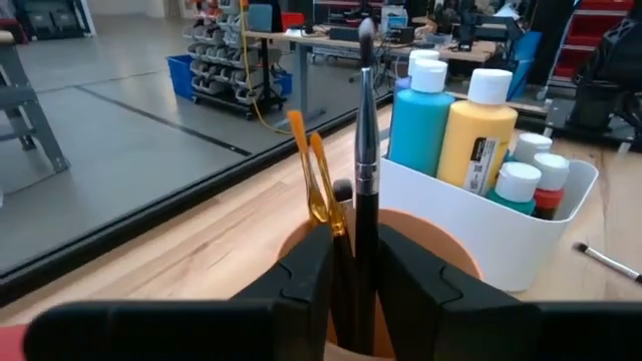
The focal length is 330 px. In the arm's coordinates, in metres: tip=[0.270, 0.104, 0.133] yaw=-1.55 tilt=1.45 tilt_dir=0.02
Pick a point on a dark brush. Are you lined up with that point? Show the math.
Dark brush: at (363, 181)
Spot straight below the gripper: (353, 240)
Offset right in the picture ~ 0.000 m
Offset up in the picture ~ -0.006 m (measured parallel to the ground, though from here the point appears above the landing spot)
Picture right, in the arm's axes = (cos(yaw), sin(yaw)) = (cos(-1.55), sin(-1.55)) = (0.021, -1.000)
Picture up, in the arm's axes = (-sin(yaw), cos(yaw)) = (1.000, 0.021)
Move = offset right * picture right + offset up * picture up = 0.000 * (0.021, -1.000) + (-0.006) * (1.000, 0.021) = (-0.006, 0.000) m
Target = tip + move = (0.270, 0.104) + (-0.006, 0.000) = (0.264, 0.104) m
Length of the move = sqrt((-0.006)**2 + 0.000**2) = 0.006 m
Lined up (within 0.02 m)? 0.006 < 0.02, so yes
